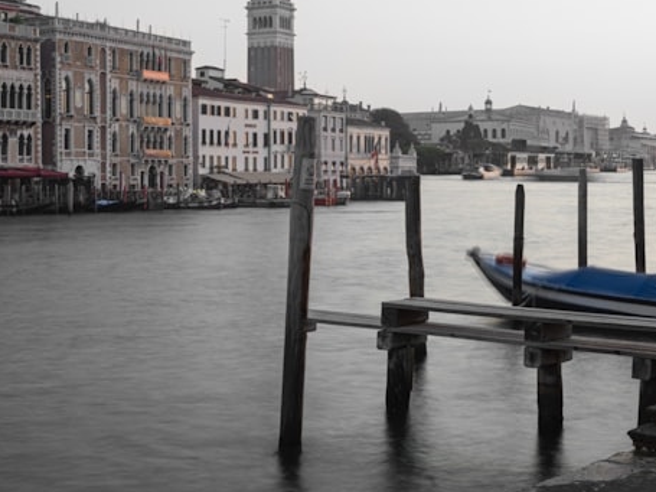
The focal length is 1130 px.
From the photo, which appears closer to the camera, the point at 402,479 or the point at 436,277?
the point at 402,479

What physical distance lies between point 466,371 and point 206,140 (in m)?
59.6

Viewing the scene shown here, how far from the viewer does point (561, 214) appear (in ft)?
213

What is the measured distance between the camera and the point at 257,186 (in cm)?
7241

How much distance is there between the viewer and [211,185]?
7146 centimetres

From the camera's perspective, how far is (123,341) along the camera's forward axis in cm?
1785

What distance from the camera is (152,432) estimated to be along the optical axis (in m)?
11.3

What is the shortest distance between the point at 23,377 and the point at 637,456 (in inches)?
384

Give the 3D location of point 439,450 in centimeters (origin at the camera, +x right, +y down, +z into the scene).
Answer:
(98, 179, 997)

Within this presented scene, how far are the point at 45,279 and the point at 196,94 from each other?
145 ft

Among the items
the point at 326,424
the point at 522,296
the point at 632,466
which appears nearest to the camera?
the point at 632,466

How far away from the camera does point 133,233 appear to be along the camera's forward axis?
44.7 meters

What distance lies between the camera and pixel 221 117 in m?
72.9

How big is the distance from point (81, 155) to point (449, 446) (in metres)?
53.4

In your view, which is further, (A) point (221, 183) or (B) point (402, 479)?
(A) point (221, 183)

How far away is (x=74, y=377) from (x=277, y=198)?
54513 millimetres

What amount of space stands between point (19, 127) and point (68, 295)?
3598cm

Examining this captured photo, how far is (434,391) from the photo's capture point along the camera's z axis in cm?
1262

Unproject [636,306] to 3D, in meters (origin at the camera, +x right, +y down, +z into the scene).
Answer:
(3.89, 0.78, 13.98)

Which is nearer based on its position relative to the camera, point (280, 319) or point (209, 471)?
point (209, 471)

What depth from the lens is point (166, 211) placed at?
62614 mm

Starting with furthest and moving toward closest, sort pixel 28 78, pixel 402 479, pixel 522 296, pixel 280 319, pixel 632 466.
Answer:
1. pixel 28 78
2. pixel 280 319
3. pixel 522 296
4. pixel 402 479
5. pixel 632 466

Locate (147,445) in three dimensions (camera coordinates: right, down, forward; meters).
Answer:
(-1.64, 1.82, 10.79)
